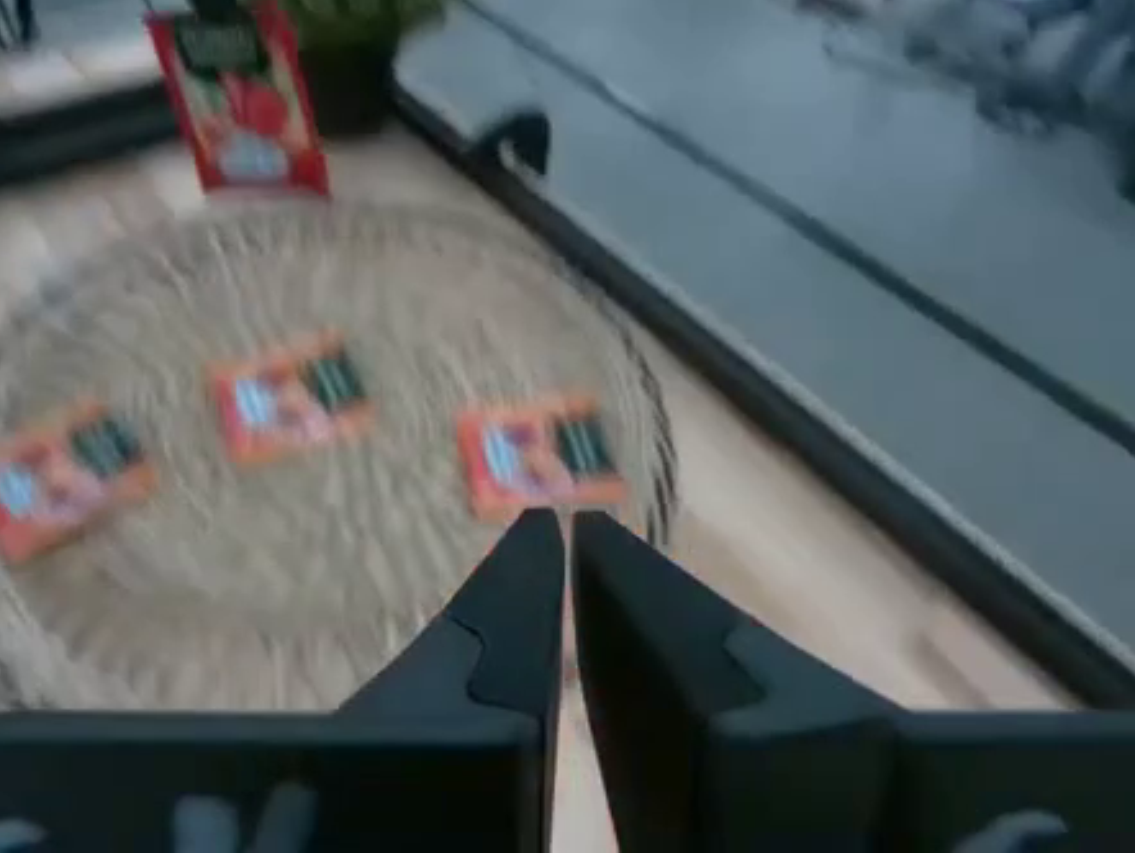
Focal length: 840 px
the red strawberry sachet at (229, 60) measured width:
8.1 cm
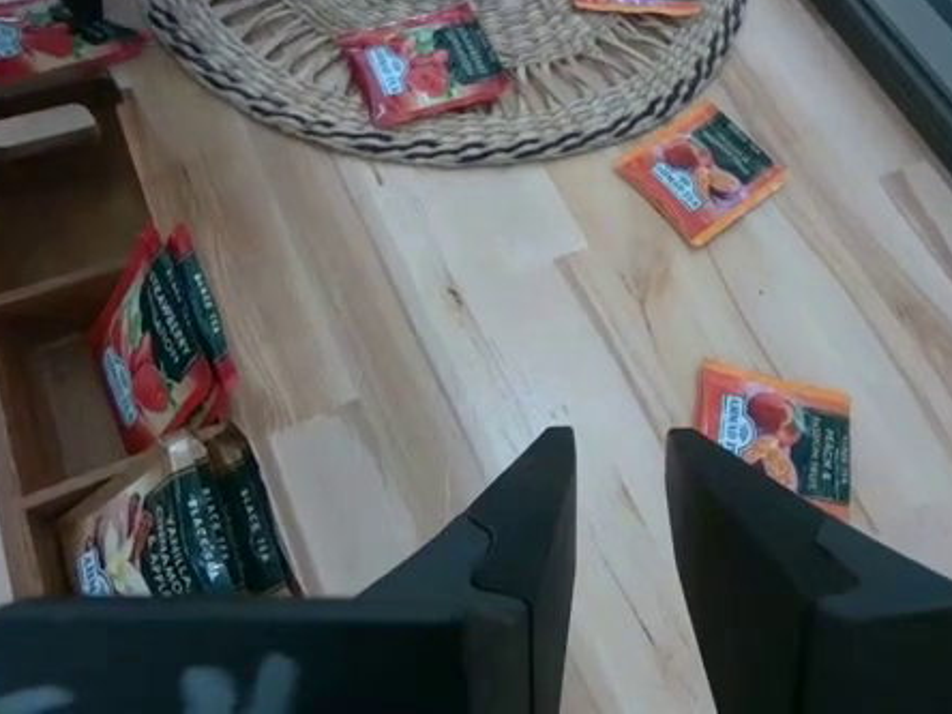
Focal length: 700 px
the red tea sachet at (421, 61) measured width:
7.3 cm
